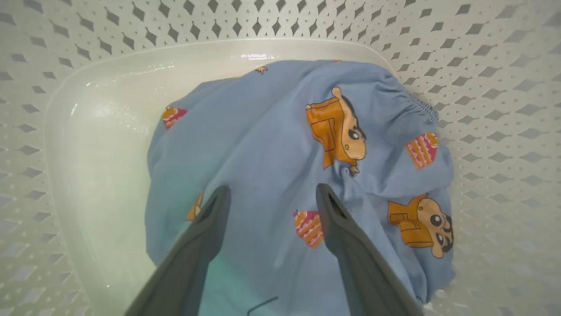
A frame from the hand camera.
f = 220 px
Question: Depth of the spot at column 483, row 65 from the viewer in inches?
Answer: 4.0 inches.

Question: Where along the depth axis is the spot at column 513, row 211, counting from the camera in inches?
Answer: 4.1 inches.

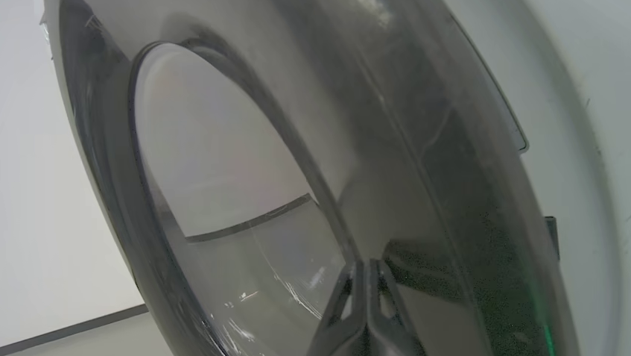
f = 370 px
Question: Depth of the spot at column 591, row 165 from the viewer in inches?
Answer: 4.4 inches.

Question: Where along the depth axis is the spot at column 74, row 280, counting from the camera in inches?
Answer: 52.8 inches.

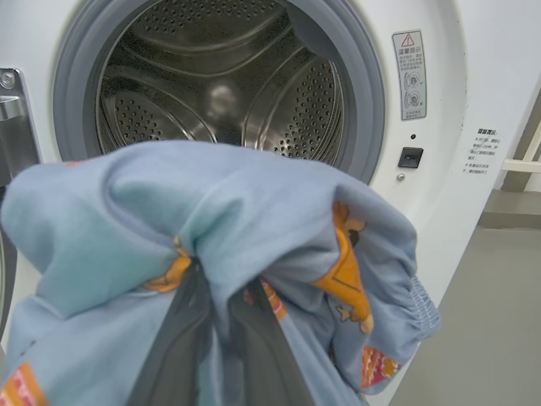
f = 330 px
Question: Depth of the spot at column 482, row 81 from the viewer in inches?
Answer: 12.0 inches.

Question: Where along the depth axis is the spot at column 506, row 37, counting from the camera in inches?
Answer: 11.4 inches.

